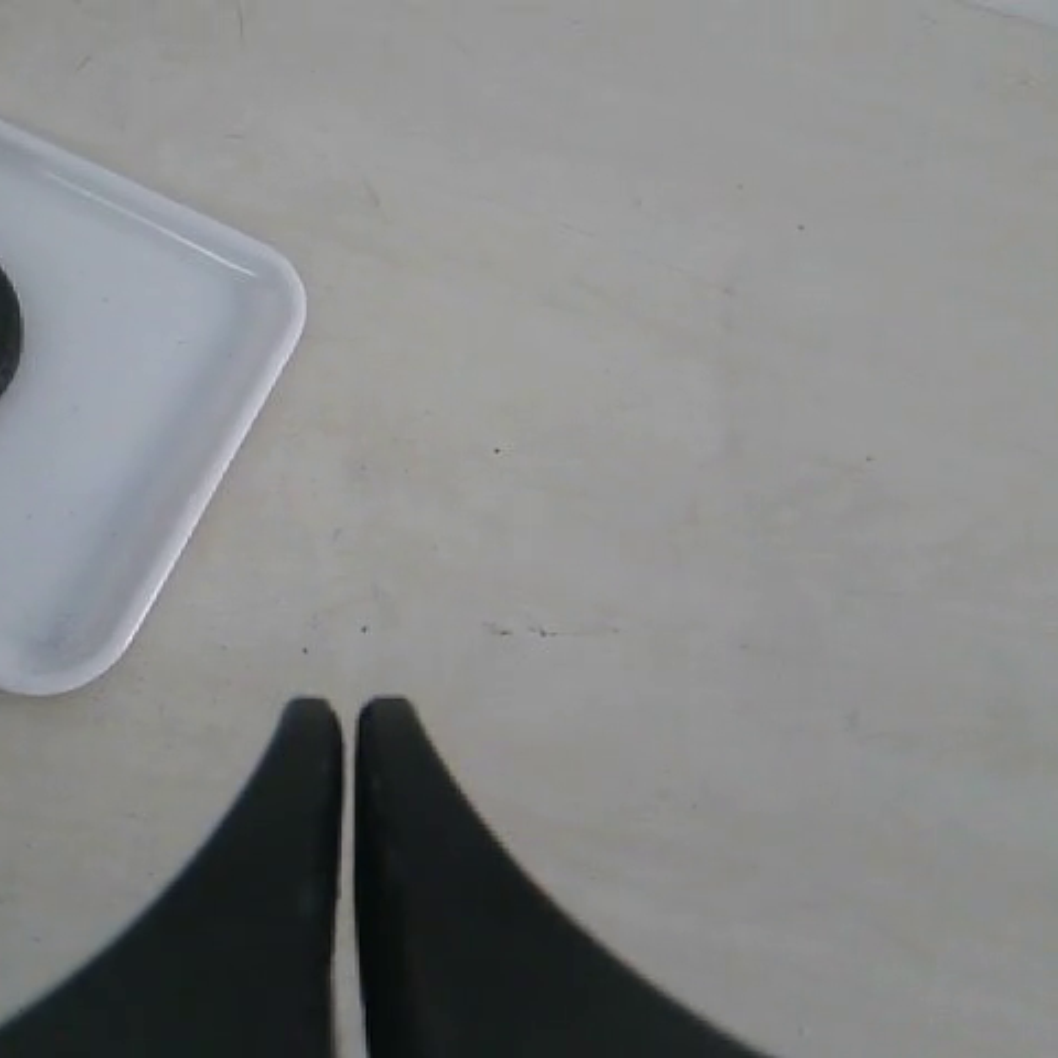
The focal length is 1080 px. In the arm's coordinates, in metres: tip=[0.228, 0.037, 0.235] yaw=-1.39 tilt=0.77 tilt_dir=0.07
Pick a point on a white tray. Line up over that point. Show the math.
White tray: at (106, 505)
Spot straight below the gripper: (262, 886)
Gap right in the image ≈ -0.061 m
Gap up in the image ≈ 0.124 m
Image right, in the arm's axes = (cos(yaw), sin(yaw)) = (cos(-1.39), sin(-1.39)) = (0.180, -0.984)
Image up, in the arm's axes = (-sin(yaw), cos(yaw)) = (0.984, 0.180)
Move = gap right * image right + gap up * image up = -0.061 * (0.180, -0.984) + 0.124 * (0.984, 0.180) = (0.111, 0.082) m
Goal = tip + move = (0.228, 0.037) + (0.111, 0.082) = (0.339, 0.119) m
Length of the move = sqrt(0.111^2 + 0.082^2) = 0.138 m
Already lined up (within 0.02 m)? 0.138 >= 0.02, so no
